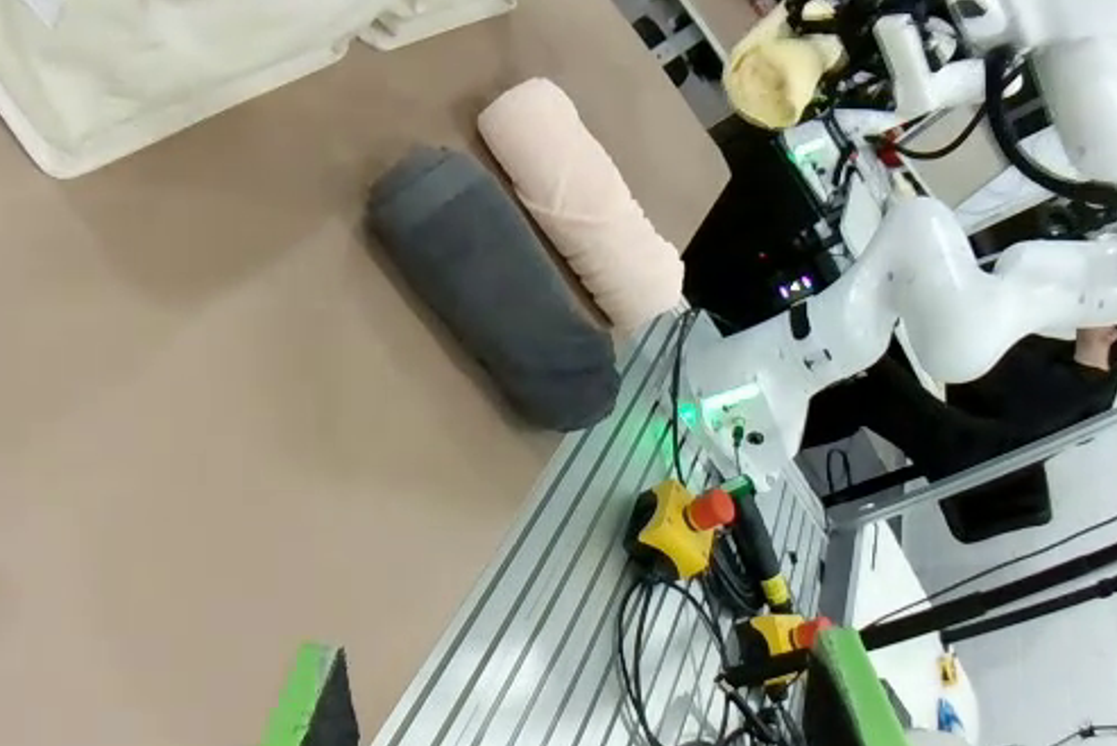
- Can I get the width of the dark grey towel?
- 73 millimetres
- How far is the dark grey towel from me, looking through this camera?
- 477 millimetres
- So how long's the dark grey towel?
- 206 millimetres
